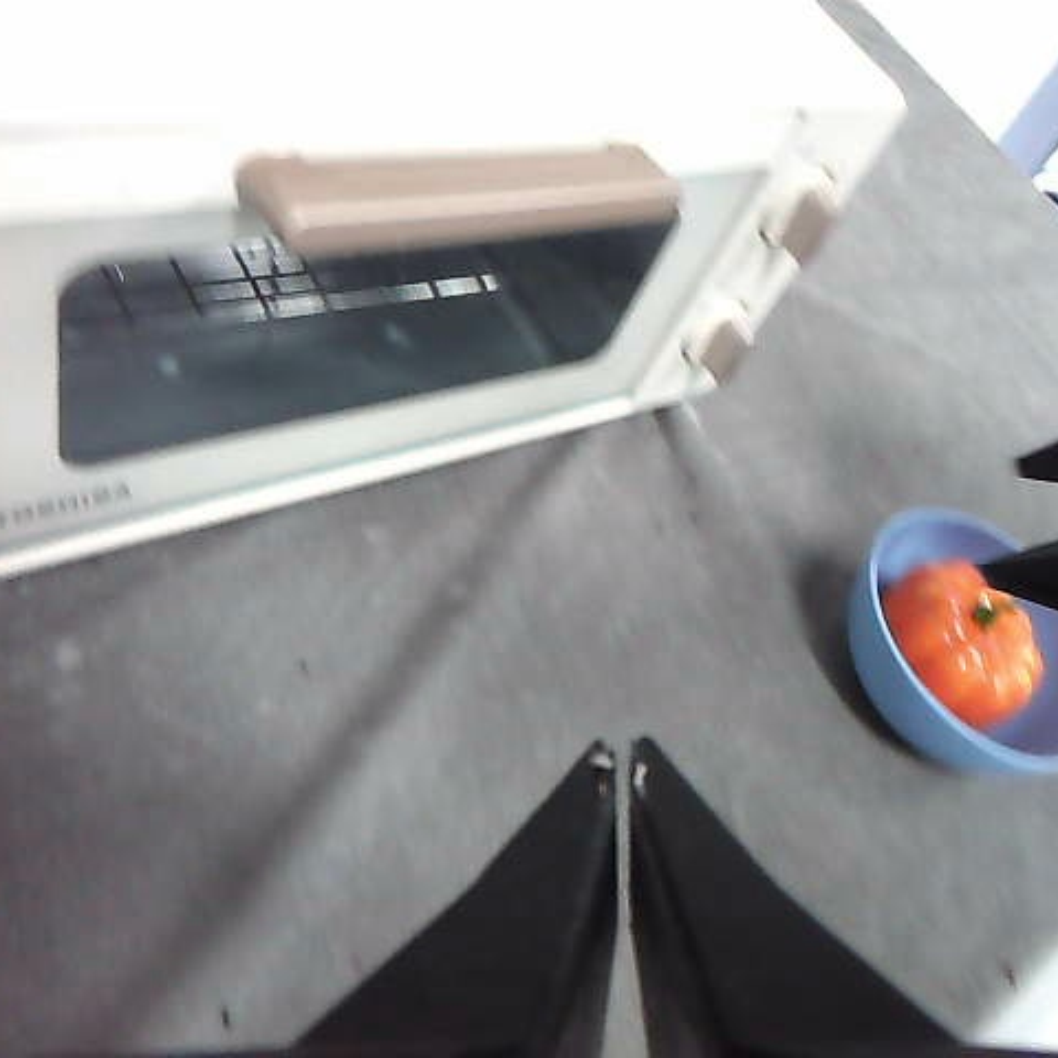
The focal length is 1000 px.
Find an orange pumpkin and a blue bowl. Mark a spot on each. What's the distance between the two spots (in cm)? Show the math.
Orange pumpkin: at (964, 633), depth ≈ 46.6 cm
Blue bowl: at (1056, 732), depth ≈ 47.8 cm
Difference in the image plane ≈ 6.8 cm
Depth difference = 47.8 − 46.6 = 1.2 cm
Straight-line distance = √(difference in the image plane² + depth difference²) = √(6.8² + 1.2²) = 6.9 cm
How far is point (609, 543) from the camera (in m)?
0.481
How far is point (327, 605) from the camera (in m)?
0.400
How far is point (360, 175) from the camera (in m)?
0.260
